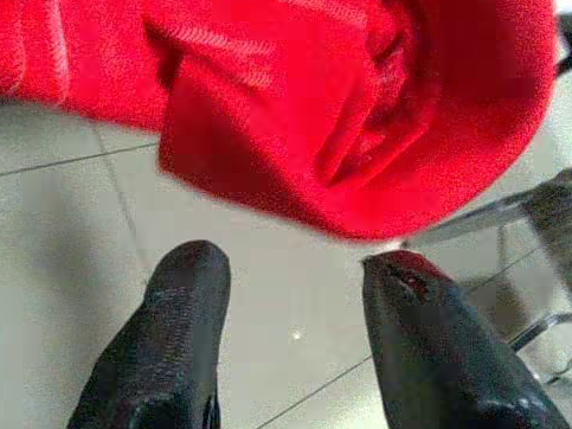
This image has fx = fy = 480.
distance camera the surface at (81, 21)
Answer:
8.0 cm
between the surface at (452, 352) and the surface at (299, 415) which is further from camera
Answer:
the surface at (299, 415)
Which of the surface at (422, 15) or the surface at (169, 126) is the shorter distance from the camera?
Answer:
the surface at (169, 126)
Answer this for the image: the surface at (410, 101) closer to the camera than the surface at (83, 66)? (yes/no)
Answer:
no
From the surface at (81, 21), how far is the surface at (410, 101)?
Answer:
8.3 cm
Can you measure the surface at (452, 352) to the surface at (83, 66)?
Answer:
7.4 cm
